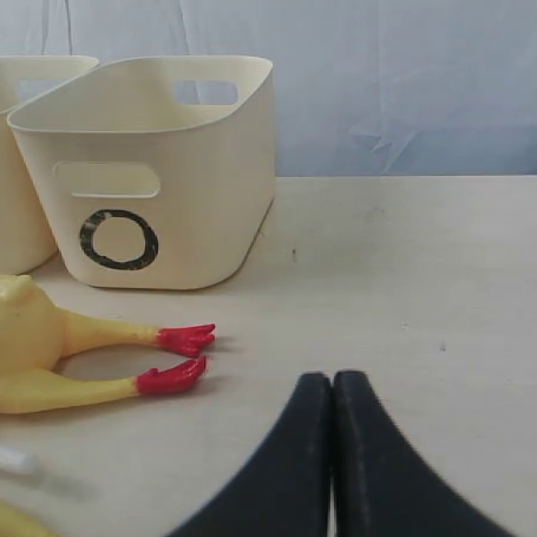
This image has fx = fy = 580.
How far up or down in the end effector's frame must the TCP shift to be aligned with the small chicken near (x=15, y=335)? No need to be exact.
The gripper should go 0.10 metres down.
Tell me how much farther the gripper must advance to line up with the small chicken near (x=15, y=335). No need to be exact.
Roughly 0.23 metres ahead of the tips.
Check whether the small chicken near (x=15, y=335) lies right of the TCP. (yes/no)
No
